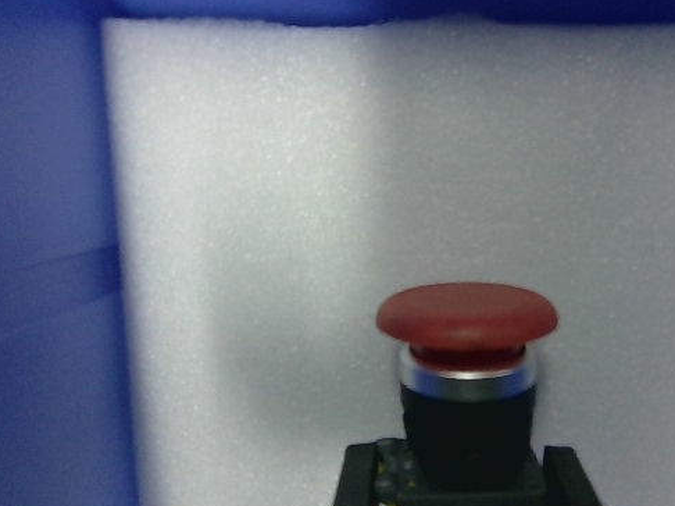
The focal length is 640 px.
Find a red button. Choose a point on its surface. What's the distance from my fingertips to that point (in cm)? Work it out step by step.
Where the fingertips would meet: pixel (468, 482), depth: about 16.0 cm
Red button: pixel (438, 319), depth: about 13.3 cm
Forward = object depth - fingertip depth = 13.3 - 16.0 = -2.7 cm
Right of the fingertips: about -0.8 cm
Down from the fingertips: about -4.3 cm
Straight-line distance = sqrt(forward^2 + right^2 + down^2) = sqrt((-2.7)^2 + (-0.8)^2 + (-4.3)^2) = 5.1 cm
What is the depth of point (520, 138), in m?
0.160
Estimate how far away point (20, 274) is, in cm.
12.5
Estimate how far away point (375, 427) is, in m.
0.169
